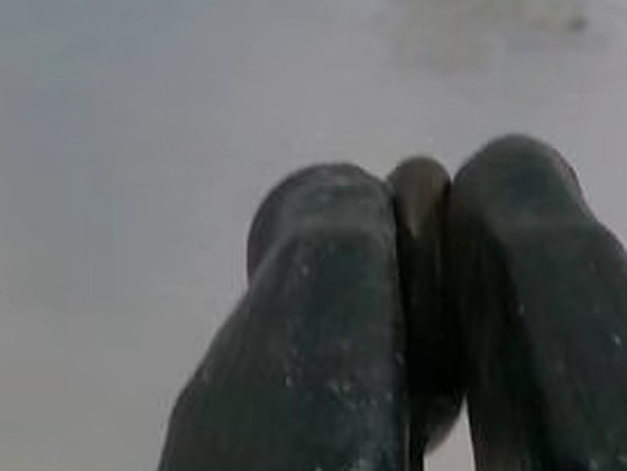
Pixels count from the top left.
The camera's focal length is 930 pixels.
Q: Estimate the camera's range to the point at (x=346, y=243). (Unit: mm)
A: 75 mm.
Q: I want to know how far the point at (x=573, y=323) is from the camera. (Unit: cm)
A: That's 6.5 cm.
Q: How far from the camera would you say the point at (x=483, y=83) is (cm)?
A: Depth: 38.0 cm.
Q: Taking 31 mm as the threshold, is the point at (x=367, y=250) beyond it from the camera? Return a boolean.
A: True
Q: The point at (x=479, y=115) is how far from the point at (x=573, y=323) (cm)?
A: Around 33.0 cm, point to point.
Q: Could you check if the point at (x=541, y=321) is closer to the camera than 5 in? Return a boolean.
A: True
